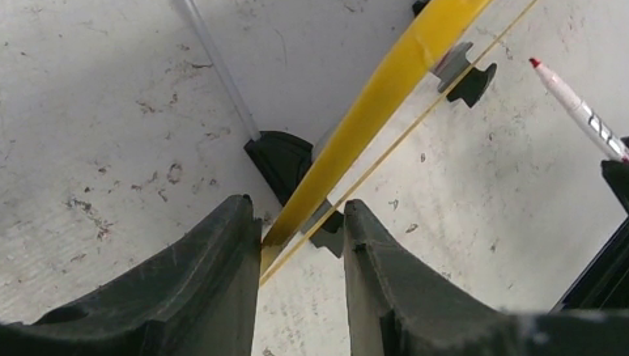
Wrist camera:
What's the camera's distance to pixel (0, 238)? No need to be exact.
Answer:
Around 8 inches.
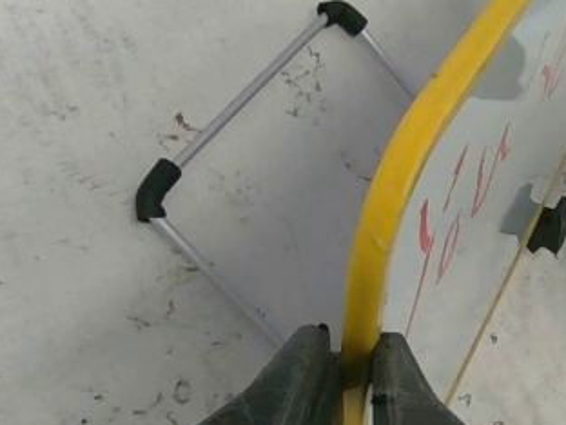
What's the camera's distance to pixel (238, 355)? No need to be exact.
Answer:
Around 13 inches.
